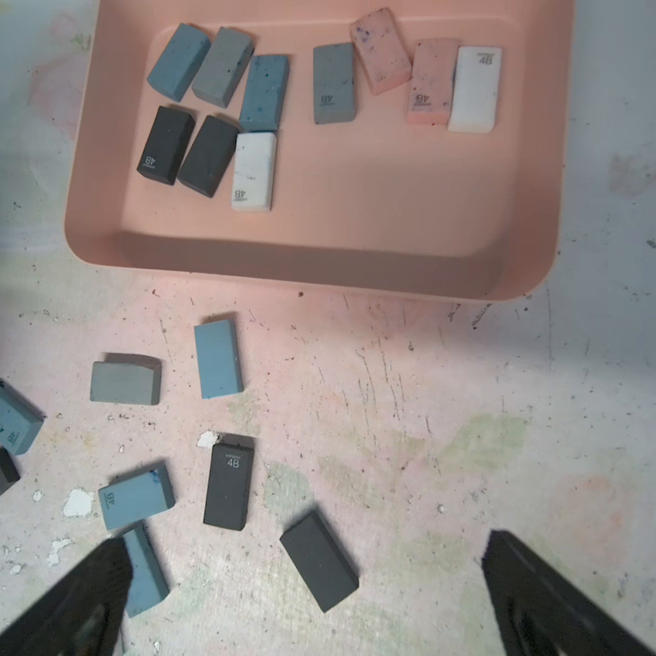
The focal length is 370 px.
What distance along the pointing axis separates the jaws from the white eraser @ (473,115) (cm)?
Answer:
It's 19.1 cm.
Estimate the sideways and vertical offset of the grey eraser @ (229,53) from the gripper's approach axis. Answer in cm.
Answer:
In the gripper frame, pointing the fingers straight at the grey eraser @ (229,53) calls for a shift of 4.8 cm to the left and 13.8 cm up.
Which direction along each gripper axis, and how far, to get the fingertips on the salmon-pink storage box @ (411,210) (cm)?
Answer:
Shift 7.0 cm to the right, 5.1 cm up and 17.7 cm forward.
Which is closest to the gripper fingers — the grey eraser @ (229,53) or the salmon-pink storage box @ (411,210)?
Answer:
Pretty sure it's the salmon-pink storage box.
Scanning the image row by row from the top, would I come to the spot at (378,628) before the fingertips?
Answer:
No.
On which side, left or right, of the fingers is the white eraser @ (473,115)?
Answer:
Right, I think.
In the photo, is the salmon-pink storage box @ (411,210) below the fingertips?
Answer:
No.
